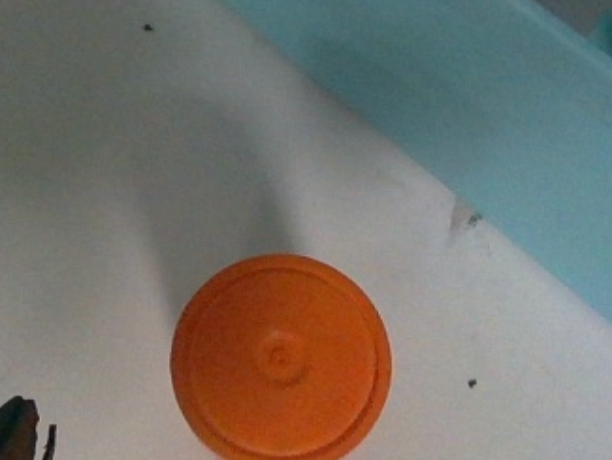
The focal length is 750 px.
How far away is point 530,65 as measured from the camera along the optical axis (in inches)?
6.65

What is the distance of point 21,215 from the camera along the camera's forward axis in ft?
0.784

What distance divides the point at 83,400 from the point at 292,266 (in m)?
0.099

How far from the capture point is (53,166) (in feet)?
0.807

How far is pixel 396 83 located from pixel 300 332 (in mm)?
95

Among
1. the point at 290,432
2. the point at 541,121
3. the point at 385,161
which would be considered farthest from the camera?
the point at 385,161

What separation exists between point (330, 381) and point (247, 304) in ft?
0.077

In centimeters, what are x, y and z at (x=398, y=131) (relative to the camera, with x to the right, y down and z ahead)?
(2.9, -3.2, 24.5)

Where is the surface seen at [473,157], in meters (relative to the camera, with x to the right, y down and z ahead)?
(0.048, -0.021, 0.222)

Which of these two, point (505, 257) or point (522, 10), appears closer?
point (522, 10)

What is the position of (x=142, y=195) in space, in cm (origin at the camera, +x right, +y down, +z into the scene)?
(-5.5, -1.2, 24.6)

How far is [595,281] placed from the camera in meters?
0.227

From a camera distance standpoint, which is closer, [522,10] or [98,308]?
[522,10]

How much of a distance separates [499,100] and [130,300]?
0.410 feet

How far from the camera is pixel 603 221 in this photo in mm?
197

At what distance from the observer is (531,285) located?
250 millimetres

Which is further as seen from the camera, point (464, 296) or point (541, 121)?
point (464, 296)

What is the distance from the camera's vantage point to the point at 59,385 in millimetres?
223

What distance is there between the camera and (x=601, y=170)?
0.593 ft

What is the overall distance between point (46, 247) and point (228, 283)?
0.103 metres

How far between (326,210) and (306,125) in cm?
3.2

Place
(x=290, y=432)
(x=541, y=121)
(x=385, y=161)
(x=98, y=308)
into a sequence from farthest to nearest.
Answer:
(x=385, y=161) > (x=98, y=308) > (x=541, y=121) > (x=290, y=432)

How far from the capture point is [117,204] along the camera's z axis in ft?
0.802
